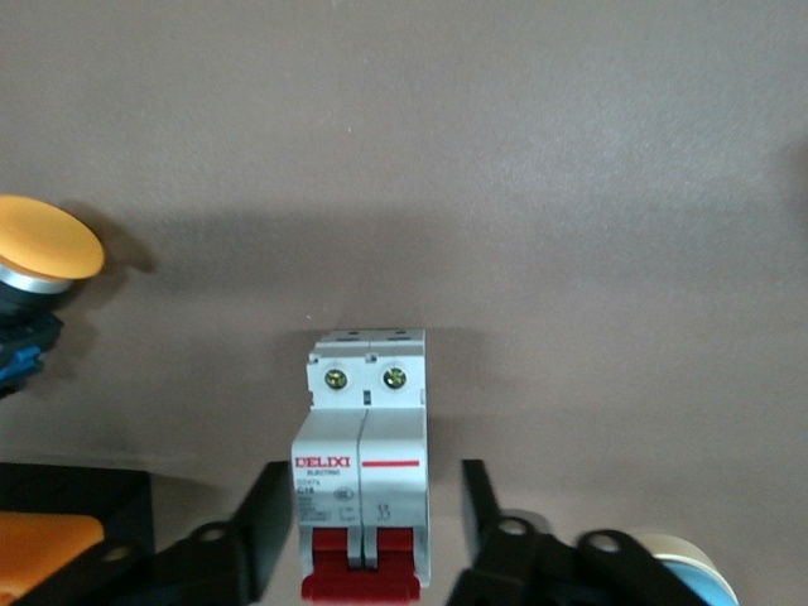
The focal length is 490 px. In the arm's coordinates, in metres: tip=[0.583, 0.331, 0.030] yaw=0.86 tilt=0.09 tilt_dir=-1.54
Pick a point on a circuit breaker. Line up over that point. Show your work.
Circuit breaker: pixel (364, 461)
Spot straight below the gripper: (374, 482)
Offset right in the picture ≈ 0.002 m
Offset up in the picture ≈ 0.024 m
Picture right, in the arm's axes = (cos(yaw), sin(yaw)) = (cos(0.86), sin(0.86)) = (0.652, 0.758)
Picture up, in the arm's axes = (-sin(yaw), cos(yaw)) = (-0.758, 0.652)
Move = offset right × picture right + offset up × picture up = 0.002 × (0.652, 0.758) + 0.024 × (-0.758, 0.652) = (-0.017, 0.017) m
Target = tip + move = (0.583, 0.331) + (-0.017, 0.017) = (0.566, 0.348) m
Length of the move = √((-0.017)² + 0.017²) = 0.024 m
Lined up to begin with (within 0.02 m)? 0.024 ≥ 0.02, so no
